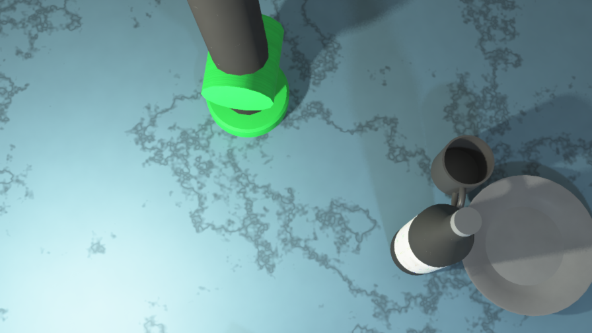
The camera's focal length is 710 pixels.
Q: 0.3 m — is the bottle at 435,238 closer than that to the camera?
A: no
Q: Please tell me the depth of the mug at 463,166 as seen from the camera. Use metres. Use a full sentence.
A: The mug at 463,166 lies at roughly 1.078 m from the camera.
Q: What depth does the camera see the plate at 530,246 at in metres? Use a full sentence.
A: Seen from the camera, the plate at 530,246 lies at a depth of 1.053 m.
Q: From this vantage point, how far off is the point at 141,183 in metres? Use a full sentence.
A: The image puts the point at 141,183 at a depth of 1.066 m.
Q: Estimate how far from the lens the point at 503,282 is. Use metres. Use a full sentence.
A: Relative to the camera, the point at 503,282 sits at a depth of 1.038 m.
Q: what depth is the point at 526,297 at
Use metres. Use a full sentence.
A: The distance from the camera to the point at 526,297 is 1.029 m.
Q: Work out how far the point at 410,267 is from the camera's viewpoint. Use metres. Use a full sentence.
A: In camera coordinates, the point at 410,267 has a depth of 0.977 m.
